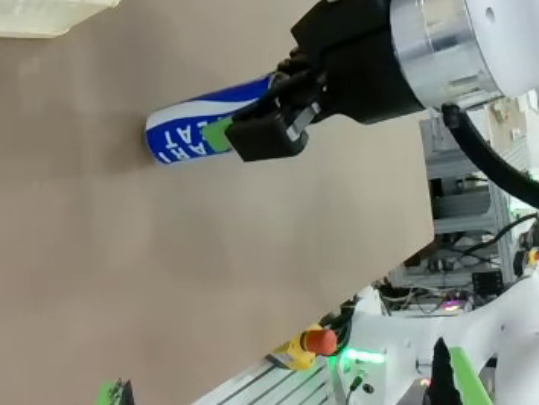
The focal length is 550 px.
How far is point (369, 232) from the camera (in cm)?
83.1
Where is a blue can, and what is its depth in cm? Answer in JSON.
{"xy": [184, 131], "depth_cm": 44.3}
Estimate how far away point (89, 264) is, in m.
0.42
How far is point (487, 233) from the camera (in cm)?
246.5
